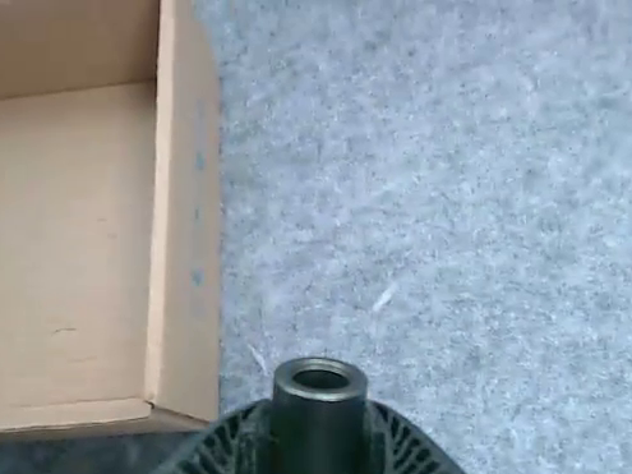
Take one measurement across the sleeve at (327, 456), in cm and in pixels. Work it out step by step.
Real size: about 2.0 cm
Opposite edges: (273, 447), (370, 464)
Size in the image = sqrt((370 - 273)^2 + (464 - 447)^2) = 98 px
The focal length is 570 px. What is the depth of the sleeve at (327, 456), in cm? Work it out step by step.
Distance from the camera = focal length * real size / size in the image = 570 * 2.0 / 98 = 11.6 cm
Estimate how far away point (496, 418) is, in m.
0.20
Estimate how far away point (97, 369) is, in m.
0.22
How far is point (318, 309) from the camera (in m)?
0.22
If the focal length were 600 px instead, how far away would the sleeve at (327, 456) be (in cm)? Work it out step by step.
Distance from the camera = focal length * real size / size in the image = 600 * 2.0 / 98 = 12.2 cm
